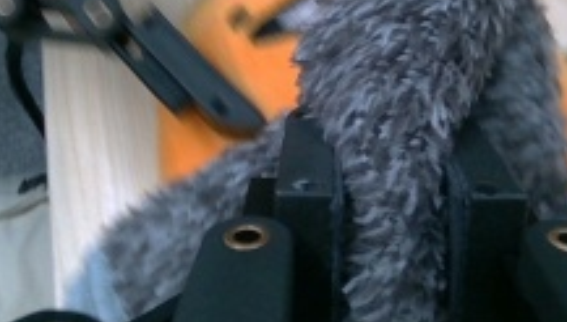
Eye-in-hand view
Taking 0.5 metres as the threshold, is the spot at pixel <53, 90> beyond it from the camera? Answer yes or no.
No
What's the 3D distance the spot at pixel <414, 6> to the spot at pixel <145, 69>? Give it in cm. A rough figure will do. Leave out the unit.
8
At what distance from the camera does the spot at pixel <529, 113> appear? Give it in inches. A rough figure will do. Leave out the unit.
3
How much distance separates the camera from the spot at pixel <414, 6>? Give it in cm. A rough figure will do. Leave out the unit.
9
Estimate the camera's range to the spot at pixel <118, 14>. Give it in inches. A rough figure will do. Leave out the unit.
5
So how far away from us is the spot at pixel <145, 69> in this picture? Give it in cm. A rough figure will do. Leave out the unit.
14
